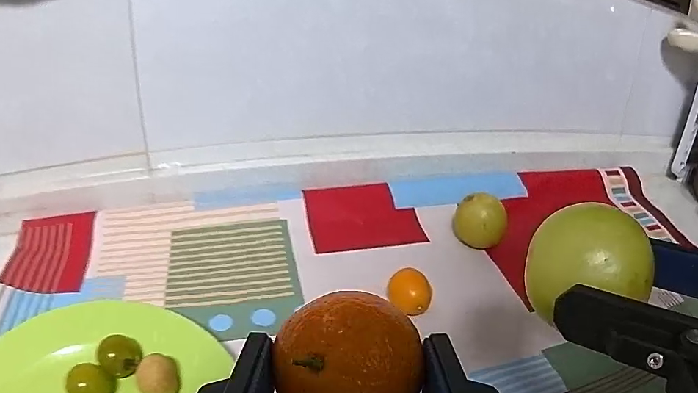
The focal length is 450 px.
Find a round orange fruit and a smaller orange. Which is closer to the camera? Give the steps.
Round orange fruit: pixel (346, 362), depth ≈ 10.2 cm
Smaller orange: pixel (411, 293), depth ≈ 31.9 cm
Depths: 10.2 < 31.9
Closer: round orange fruit
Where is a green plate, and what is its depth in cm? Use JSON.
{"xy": [23, 366], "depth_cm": 24.3}
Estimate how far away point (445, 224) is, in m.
0.431
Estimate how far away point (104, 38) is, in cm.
32.8
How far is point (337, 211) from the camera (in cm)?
42.3
